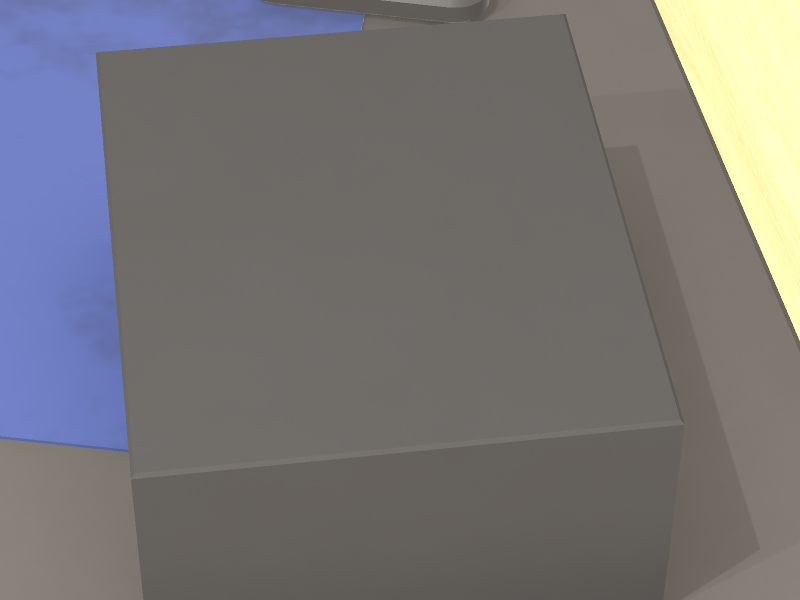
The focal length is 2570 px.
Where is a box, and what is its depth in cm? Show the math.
Pixel: (383, 322)
Edges: (120, 347), (649, 303)
Size in the image = √((649 − 120)² + (347 − 303)²) = 531 px
Real size ≈ 11.2 cm
Distance = focal length × real size / size in the image = 2570 × 11.2 / 531 = 54.2 cm
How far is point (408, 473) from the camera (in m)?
0.520
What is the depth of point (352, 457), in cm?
51.4
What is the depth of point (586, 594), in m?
0.556
